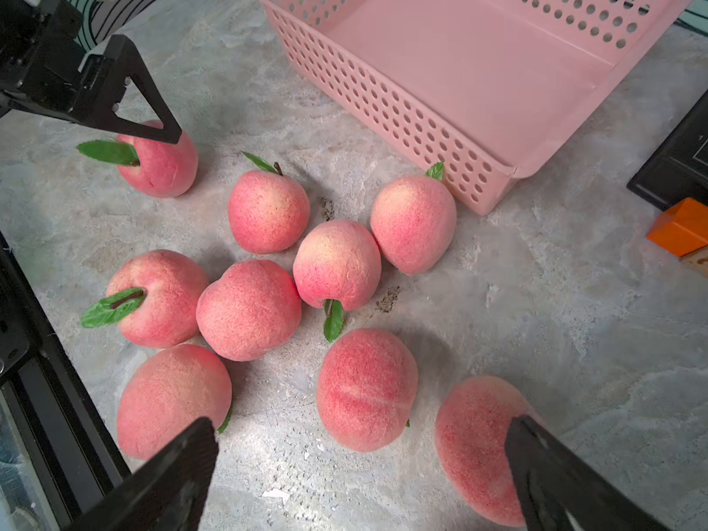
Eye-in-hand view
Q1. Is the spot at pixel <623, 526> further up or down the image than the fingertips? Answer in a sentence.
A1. The spot at pixel <623, 526> is further down in the image.

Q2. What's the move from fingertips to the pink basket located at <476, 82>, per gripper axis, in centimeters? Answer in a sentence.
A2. The pink basket located at <476, 82> is 13.8 centimetres to the right, 10.9 centimetres up and 33.1 centimetres forward.

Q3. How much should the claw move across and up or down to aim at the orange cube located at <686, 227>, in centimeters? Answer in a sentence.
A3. Adjust 26.8 centimetres to the right and 0.4 centimetres up.

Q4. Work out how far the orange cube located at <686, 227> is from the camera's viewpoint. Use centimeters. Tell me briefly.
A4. Maybe 24.1 centimetres.

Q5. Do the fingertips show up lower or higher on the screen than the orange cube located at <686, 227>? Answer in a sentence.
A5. The fingertips are lower in the camera image.

